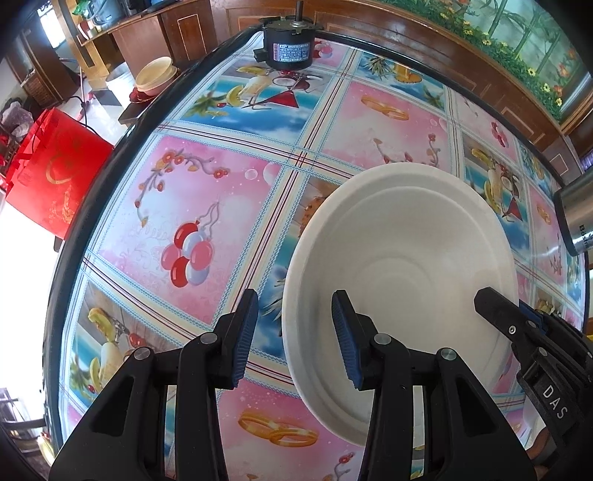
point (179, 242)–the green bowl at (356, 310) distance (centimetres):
Not visible
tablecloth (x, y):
(208, 207)
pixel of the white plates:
(400, 266)
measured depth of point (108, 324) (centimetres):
12.5
